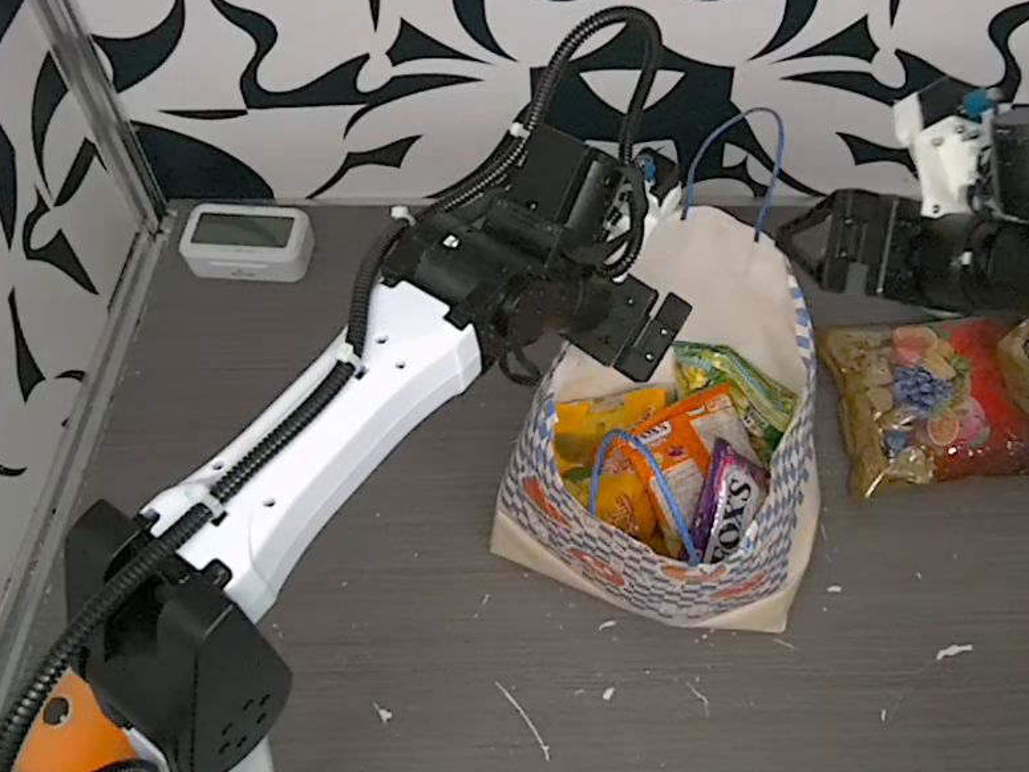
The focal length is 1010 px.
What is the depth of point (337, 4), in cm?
107.0
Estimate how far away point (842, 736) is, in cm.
84.4
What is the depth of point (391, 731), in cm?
84.6
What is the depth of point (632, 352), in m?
0.73
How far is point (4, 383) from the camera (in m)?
0.98
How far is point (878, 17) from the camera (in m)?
1.09
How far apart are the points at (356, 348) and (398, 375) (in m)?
0.03
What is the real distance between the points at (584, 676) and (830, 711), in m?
0.21
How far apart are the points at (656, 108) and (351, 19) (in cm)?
35.5
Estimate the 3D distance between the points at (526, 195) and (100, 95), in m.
0.74
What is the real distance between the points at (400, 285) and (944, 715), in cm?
62.6
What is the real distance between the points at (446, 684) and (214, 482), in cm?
48.6
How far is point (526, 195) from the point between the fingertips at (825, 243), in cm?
24.8
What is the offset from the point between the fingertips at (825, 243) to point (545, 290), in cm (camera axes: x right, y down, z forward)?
-19.8, 3.7, -15.4
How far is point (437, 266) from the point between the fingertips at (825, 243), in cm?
31.4
